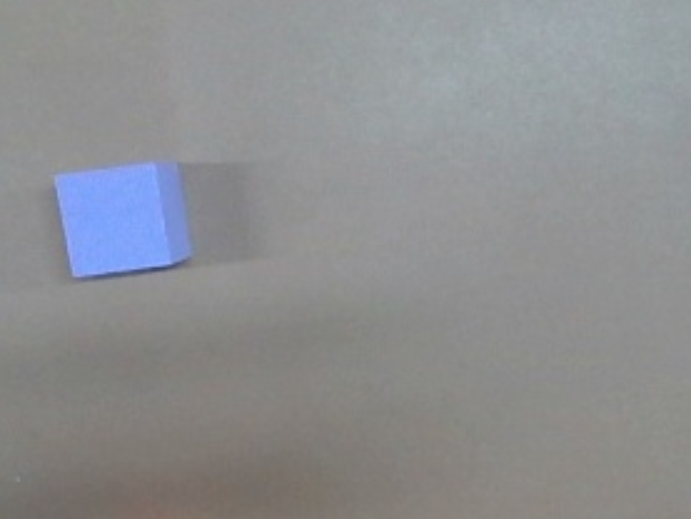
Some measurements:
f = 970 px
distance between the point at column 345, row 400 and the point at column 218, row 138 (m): 0.19
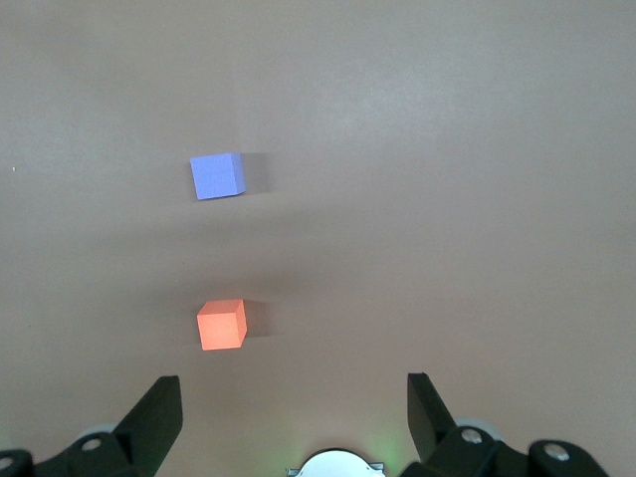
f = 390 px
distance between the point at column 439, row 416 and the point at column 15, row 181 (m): 0.75
